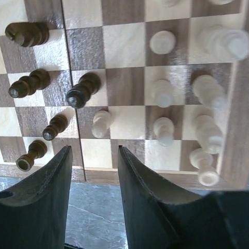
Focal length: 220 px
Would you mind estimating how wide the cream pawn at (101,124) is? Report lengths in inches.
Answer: 0.6 inches
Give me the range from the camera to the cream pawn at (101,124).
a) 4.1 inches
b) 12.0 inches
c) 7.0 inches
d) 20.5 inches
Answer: c)
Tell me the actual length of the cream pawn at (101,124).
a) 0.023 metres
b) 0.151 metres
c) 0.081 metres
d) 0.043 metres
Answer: a)
